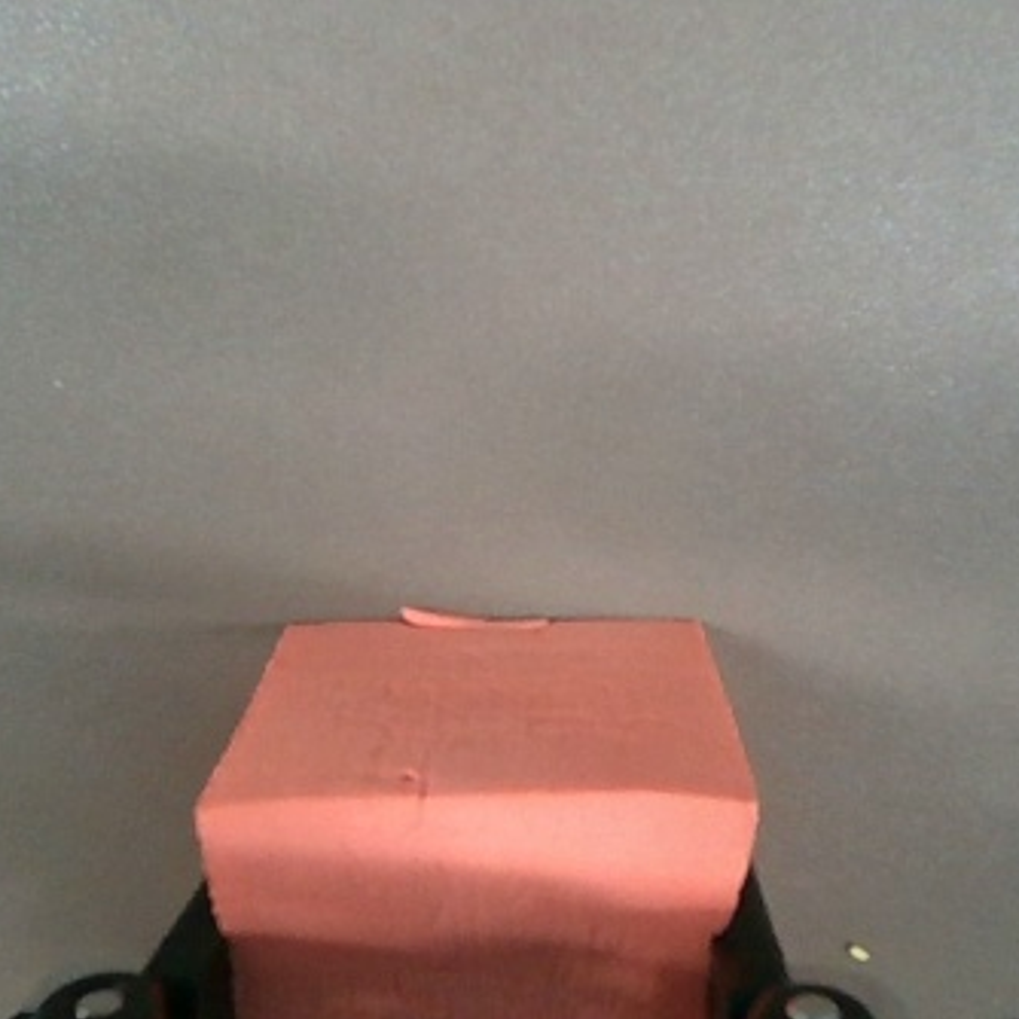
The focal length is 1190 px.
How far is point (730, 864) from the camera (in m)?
0.13
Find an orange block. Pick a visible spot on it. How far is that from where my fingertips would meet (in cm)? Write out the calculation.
Where the fingertips would meet: pixel (487, 945), depth ≈ 16.4 cm
Orange block: pixel (480, 834), depth ≈ 12.9 cm
Ahead = object depth − fingertip depth = 12.9 − 16.4 = -3.5 cm
Right of the fingertips ≈ 0.1 cm
Down from the fingertips ≈ -2.6 cm
Distance = √(ahead² + right² + down²) = √((-3.5)² + 0.1² + (-2.6)²) = 4.4 cm
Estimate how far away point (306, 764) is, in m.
0.14
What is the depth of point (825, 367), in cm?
17.0
